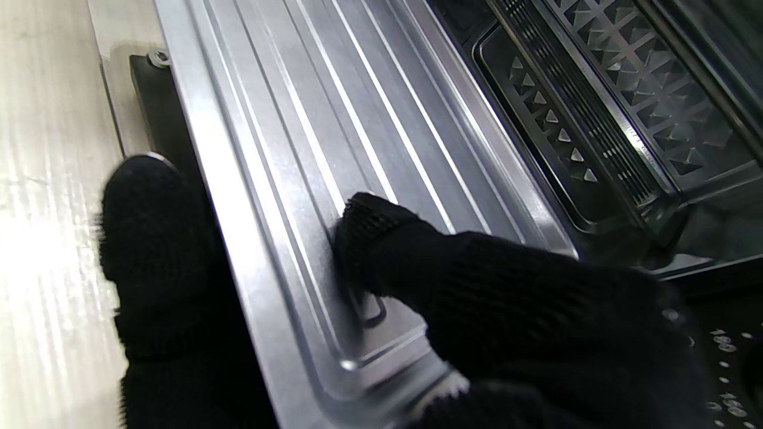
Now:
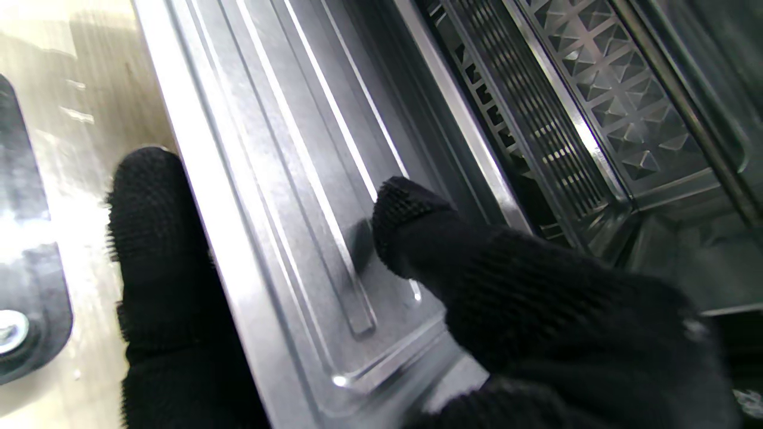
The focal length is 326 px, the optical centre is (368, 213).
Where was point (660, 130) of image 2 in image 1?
[704, 129]
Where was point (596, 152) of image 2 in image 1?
[643, 151]
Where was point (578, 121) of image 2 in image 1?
[624, 124]
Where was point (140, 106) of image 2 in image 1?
hidden
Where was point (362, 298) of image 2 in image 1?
hidden
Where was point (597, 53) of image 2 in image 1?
[639, 63]
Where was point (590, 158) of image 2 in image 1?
[638, 156]
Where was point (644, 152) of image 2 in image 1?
[689, 149]
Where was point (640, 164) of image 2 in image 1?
[686, 160]
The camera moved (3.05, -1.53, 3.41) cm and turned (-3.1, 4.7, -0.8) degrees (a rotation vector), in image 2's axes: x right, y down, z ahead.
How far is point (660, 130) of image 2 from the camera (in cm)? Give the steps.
Same point in image 1: (704, 129)
Lens distortion: too large to triangulate
Depth ≈ 19.6 cm
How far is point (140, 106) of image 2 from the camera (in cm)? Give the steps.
Same point in image 1: hidden, so can't triangulate
Depth ≈ 15.0 cm
